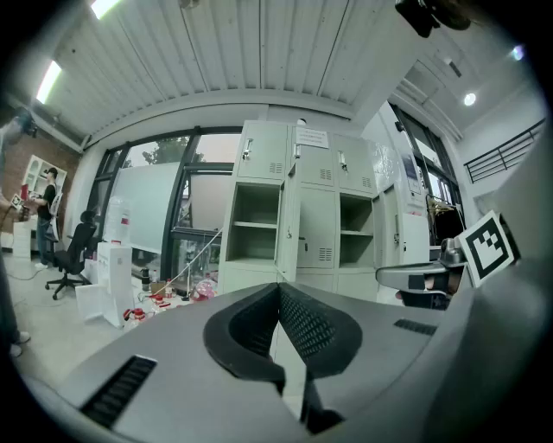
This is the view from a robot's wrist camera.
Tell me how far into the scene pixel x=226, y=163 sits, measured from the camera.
151.3 cm
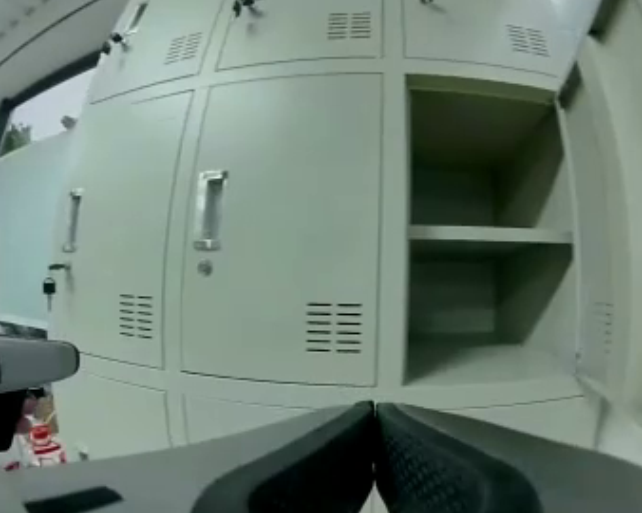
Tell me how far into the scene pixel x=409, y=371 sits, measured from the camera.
37.5 cm
